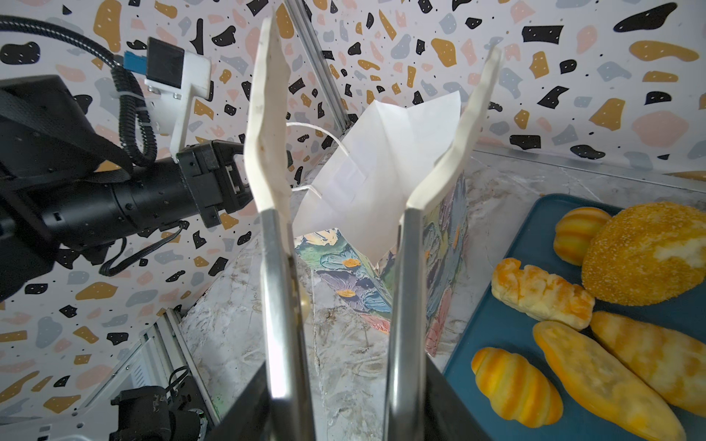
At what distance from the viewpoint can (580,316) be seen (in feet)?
0.975

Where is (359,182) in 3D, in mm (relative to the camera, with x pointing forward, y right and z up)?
(325, 16, 44)

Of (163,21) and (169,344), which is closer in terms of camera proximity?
(163,21)

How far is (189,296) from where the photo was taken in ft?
2.234

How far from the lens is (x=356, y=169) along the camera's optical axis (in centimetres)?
31.8

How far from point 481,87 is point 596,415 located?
383mm

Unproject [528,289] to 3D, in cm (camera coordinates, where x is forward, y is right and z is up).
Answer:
(33.1, 24.2, -8.9)

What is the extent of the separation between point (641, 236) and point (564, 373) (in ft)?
0.564

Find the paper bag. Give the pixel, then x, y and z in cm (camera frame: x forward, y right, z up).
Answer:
[381,168], at (34.5, 4.8, 6.5)

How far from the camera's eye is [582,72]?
0.389 metres

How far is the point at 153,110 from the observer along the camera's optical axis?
0.213 meters

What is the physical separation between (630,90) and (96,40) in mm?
873

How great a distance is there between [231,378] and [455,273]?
453 millimetres

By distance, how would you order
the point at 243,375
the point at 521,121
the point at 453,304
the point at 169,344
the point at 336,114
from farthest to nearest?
the point at 336,114 → the point at 169,344 → the point at 521,121 → the point at 243,375 → the point at 453,304

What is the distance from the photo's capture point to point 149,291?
1.998 feet

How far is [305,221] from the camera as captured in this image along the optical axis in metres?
0.265

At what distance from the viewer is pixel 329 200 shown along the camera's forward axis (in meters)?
0.295

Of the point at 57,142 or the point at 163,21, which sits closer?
the point at 57,142
